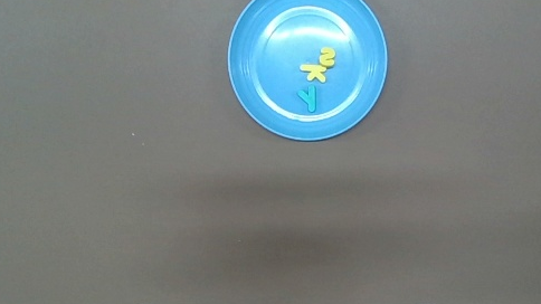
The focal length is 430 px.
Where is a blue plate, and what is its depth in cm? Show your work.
Pixel: (307, 46)
Edge pixels: (228, 59), (386, 59)
Size in pixels = 386 − 228 = 158 px
Actual size ≈ 19.6 cm
Depth = focal length × actual size ÷ size in pixels = 430 × 19.6 ÷ 158 = 53.3 cm
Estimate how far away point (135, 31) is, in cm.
55.5
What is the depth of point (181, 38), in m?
0.556
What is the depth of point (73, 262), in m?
0.605
